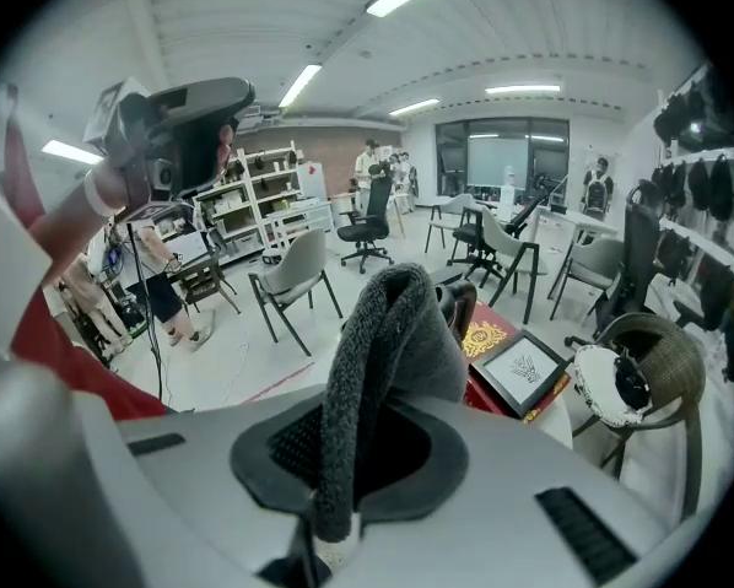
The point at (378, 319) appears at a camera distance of 0.07 meters.
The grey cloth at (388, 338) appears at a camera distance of 0.07 meters.
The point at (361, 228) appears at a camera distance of 2.12 meters.
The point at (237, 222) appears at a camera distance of 3.07 meters.
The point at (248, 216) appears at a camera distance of 3.18 meters.
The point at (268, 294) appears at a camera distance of 0.97 meters.
